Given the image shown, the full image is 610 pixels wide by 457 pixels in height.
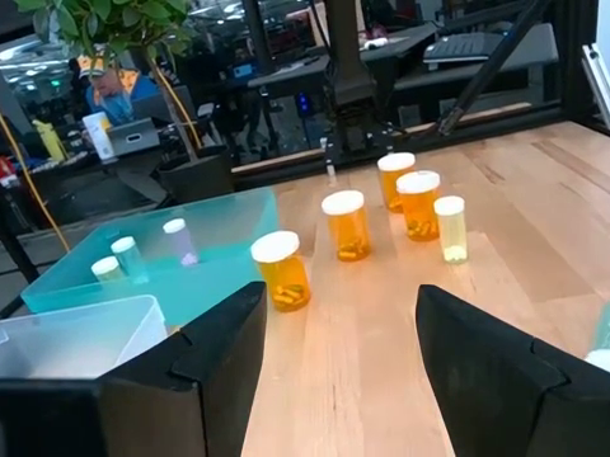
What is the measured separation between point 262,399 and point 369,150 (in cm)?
50.0

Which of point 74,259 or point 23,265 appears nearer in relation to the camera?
point 74,259

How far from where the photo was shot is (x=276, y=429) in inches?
10.78

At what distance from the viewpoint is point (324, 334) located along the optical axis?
0.346 meters

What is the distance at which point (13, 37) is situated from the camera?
243.6 centimetres

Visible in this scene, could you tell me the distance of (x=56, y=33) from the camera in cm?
52.7

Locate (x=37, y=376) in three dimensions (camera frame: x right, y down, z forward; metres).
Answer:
(-0.256, 0.142, 0.389)

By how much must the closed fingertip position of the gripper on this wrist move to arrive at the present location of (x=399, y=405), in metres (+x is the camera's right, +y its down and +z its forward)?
(0.052, 0.096, 0.158)

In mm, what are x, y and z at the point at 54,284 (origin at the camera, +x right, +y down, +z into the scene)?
(-265, 60, 432)

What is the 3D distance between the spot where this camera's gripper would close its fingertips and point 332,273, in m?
0.321

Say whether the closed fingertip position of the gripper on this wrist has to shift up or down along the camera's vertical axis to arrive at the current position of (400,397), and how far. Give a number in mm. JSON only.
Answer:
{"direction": "down", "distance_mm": 93}

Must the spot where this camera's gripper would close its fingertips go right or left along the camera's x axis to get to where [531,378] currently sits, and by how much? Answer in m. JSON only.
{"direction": "right", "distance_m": 0.022}

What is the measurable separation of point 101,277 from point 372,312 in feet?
0.943

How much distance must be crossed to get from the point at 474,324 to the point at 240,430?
2.02 inches

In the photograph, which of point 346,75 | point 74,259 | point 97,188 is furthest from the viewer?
point 97,188

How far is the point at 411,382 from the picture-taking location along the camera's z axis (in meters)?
0.280

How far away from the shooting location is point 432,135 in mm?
686

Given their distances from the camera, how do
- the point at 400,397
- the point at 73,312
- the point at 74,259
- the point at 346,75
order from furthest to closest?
the point at 346,75
the point at 74,259
the point at 73,312
the point at 400,397

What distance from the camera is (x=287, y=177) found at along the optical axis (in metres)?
0.736

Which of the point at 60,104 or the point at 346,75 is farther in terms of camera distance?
the point at 60,104

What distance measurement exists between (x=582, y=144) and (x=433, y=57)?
53.9cm

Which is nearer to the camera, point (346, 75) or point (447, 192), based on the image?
point (447, 192)

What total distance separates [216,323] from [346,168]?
65.5 centimetres

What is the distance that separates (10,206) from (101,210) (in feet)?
2.076

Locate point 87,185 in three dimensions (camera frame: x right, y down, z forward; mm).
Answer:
(-1731, -337, 3259)

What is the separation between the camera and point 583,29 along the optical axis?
0.594 m

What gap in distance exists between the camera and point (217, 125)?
308.7 cm
